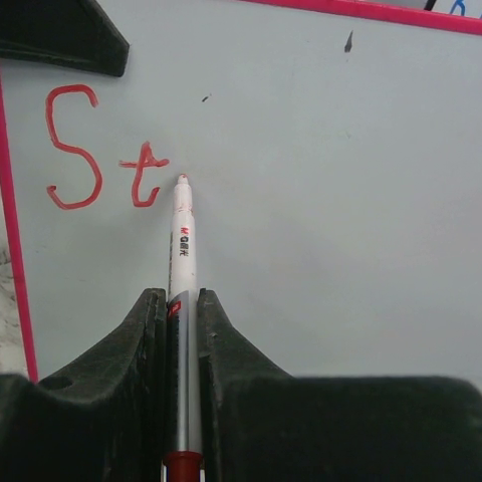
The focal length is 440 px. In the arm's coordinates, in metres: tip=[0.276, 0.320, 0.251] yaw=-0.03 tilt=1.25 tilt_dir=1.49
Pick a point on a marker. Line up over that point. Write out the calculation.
Marker: at (180, 293)
Spot straight below the gripper: (150, 367)
Error right in the picture: about -0.004 m
Error up in the picture: about -0.003 m
Picture right, in the arm's axes = (cos(yaw), sin(yaw)) = (cos(-0.03), sin(-0.03)) = (1.000, -0.030)
Picture up, in the arm's axes = (-sin(yaw), cos(yaw)) = (0.030, 1.000)
Move = error right * picture right + error up * picture up = -0.004 * (1.000, -0.030) + (-0.003) * (0.030, 1.000) = (-0.004, -0.003) m
Target = tip + move = (0.276, 0.320) + (-0.004, -0.003) = (0.272, 0.317) m
Distance to move = sqrt((-0.004)^2 + (-0.003)^2) = 0.005 m
Lined up to begin with (within 0.02 m)? 0.005 < 0.02, so yes
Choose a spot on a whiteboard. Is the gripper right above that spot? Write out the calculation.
Whiteboard: at (402, 166)
Spot straight below the gripper: (150, 367)
Error right in the picture: about 0.108 m
Error up in the picture: about 0.074 m
Picture right, in the arm's axes = (cos(yaw), sin(yaw)) = (cos(-0.03), sin(-0.03)) = (1.000, -0.030)
Picture up, in the arm's axes = (-sin(yaw), cos(yaw)) = (0.030, 1.000)
Move = error right * picture right + error up * picture up = 0.108 * (1.000, -0.030) + 0.074 * (0.030, 1.000) = (0.110, 0.071) m
Target = tip + move = (0.276, 0.320) + (0.110, 0.071) = (0.386, 0.391) m
Distance to move = sqrt(0.110^2 + 0.071^2) = 0.131 m
Lined up (within 0.02 m)? 0.131 >= 0.02, so no
